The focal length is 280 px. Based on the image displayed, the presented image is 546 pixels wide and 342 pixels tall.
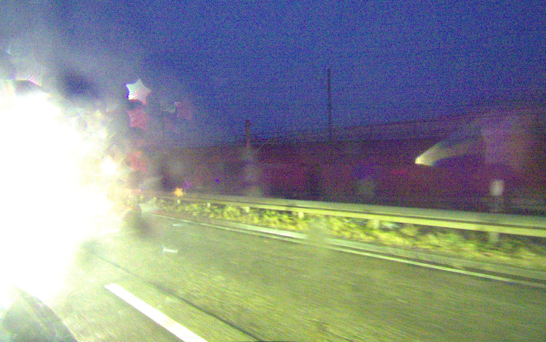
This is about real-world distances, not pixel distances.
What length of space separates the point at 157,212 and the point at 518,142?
1545 cm

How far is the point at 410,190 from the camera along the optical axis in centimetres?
2267

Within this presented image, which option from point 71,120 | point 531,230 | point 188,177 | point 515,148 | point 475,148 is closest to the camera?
point 531,230

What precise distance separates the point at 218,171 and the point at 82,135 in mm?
24848

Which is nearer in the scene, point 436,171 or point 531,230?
point 531,230

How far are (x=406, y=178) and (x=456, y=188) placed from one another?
3489 mm

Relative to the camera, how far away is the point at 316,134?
28824mm

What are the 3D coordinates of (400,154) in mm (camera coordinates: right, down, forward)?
(7577, -868, 16302)

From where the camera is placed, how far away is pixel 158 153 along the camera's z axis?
33760 mm

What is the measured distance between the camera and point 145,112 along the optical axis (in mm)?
43018

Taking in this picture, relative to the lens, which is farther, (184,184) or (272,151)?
(184,184)

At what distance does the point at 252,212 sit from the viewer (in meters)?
8.95

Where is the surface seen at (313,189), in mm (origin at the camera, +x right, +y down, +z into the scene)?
(3681, 1610, 23516)

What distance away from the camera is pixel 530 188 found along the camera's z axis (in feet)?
58.0

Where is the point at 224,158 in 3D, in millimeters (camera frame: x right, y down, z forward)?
(-4405, -1084, 28444)

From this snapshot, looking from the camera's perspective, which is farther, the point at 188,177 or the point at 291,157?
the point at 188,177

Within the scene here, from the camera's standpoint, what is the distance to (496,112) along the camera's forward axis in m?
18.8

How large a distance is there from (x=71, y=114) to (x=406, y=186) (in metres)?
23.8

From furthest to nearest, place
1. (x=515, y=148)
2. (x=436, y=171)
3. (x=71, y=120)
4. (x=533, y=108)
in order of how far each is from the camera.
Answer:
(x=436, y=171) → (x=533, y=108) → (x=71, y=120) → (x=515, y=148)

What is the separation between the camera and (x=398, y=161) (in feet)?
58.4

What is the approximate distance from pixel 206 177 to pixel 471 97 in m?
25.9

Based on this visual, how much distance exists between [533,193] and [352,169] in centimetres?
1230

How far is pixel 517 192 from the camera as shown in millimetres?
18159
